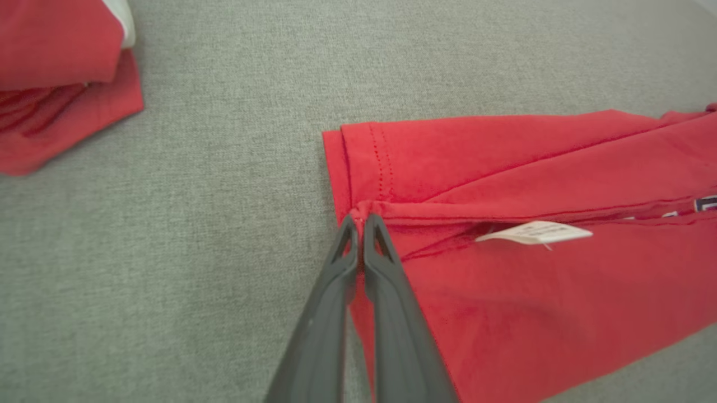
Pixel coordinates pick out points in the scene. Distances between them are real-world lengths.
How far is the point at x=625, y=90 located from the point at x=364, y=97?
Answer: 19.9 centimetres
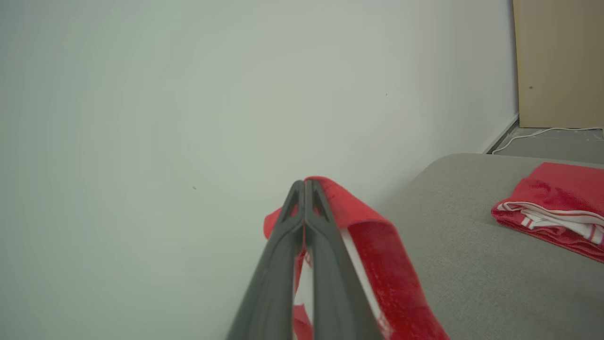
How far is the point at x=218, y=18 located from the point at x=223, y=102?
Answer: 15.6 centimetres
